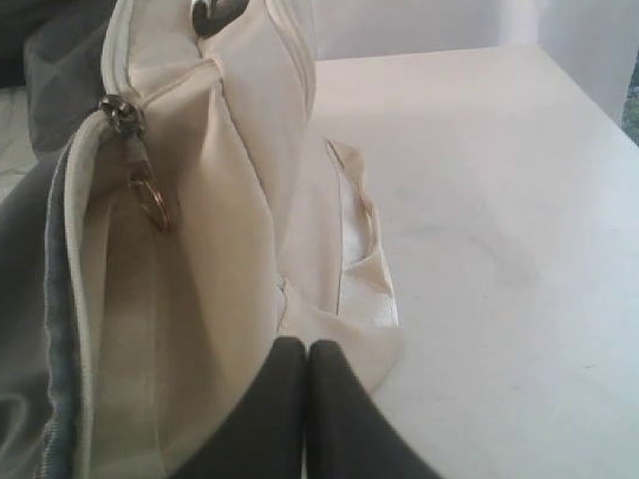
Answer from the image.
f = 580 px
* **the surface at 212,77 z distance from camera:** 225 mm.
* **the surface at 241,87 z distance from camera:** 228 mm.
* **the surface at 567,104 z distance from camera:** 587 mm.
